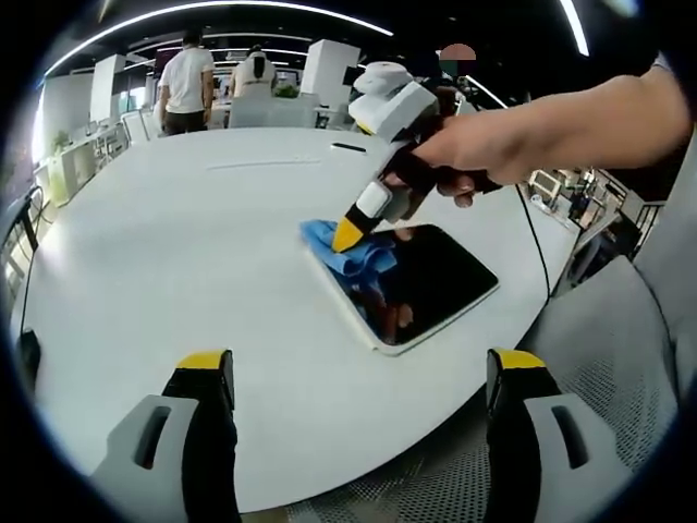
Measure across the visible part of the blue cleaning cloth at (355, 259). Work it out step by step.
Real span ≈ 9.8 cm
Edges: (308, 245), (388, 269)
Span in the image = √((388 - 308)² + (269 - 245)²) = 84 px
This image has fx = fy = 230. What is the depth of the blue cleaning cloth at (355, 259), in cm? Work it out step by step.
Depth = focal length × real span / span in the image = 230 × 9.8 / 84 = 26.8 cm
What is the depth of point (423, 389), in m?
0.176
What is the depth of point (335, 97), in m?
4.307
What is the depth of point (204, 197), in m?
0.348
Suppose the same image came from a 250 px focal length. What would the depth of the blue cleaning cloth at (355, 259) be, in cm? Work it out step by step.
Depth = focal length × real span / span in the image = 250 × 9.8 / 84 = 29.2 cm
